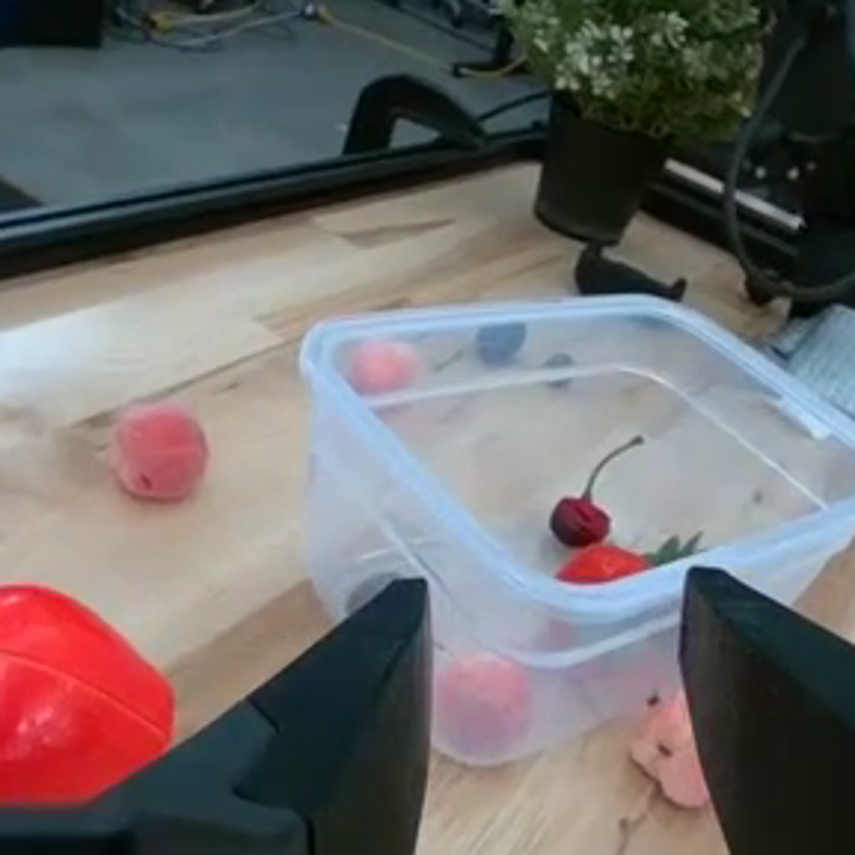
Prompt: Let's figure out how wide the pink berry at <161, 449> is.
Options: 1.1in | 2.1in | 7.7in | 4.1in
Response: 1.1in

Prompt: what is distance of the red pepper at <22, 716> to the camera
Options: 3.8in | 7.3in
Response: 7.3in

